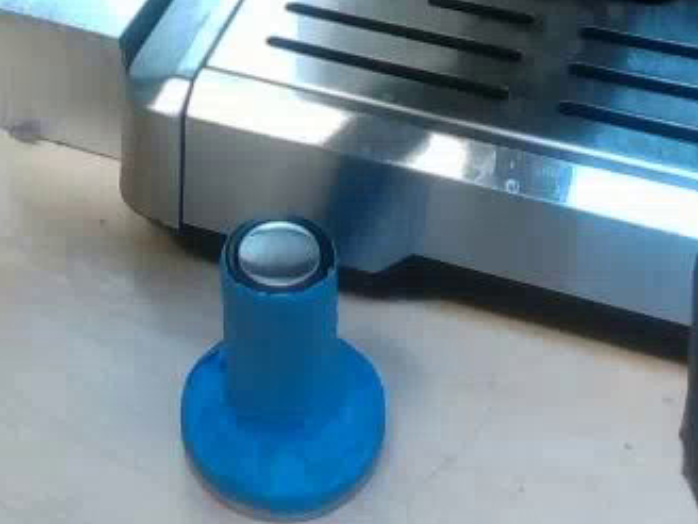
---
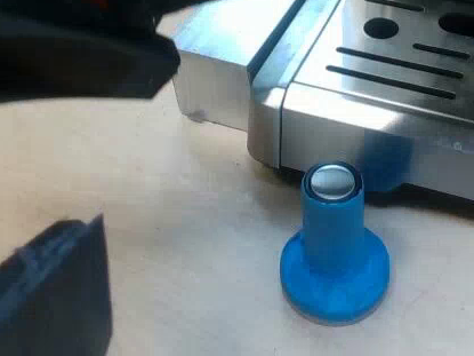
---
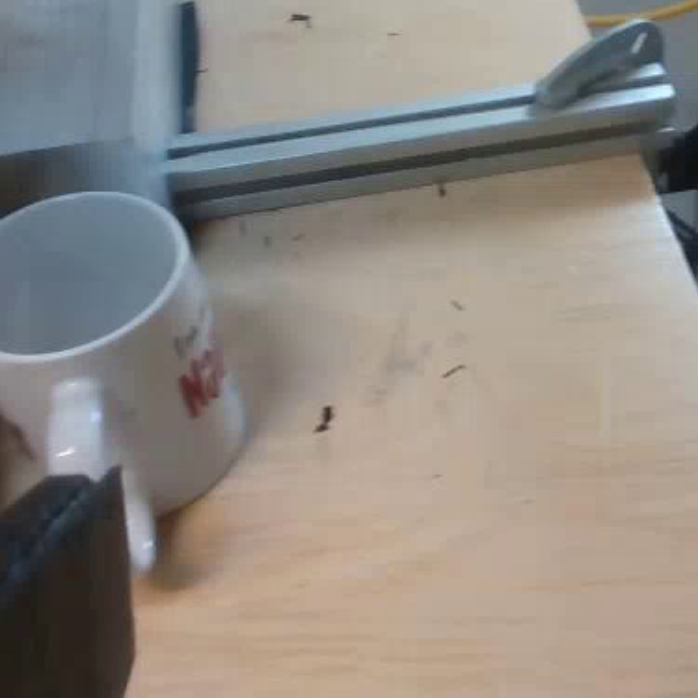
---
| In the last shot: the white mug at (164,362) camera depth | 377 mm |
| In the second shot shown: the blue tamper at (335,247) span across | 46 mm |
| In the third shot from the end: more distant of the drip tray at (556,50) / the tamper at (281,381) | the drip tray |
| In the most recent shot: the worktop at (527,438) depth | 430 mm |
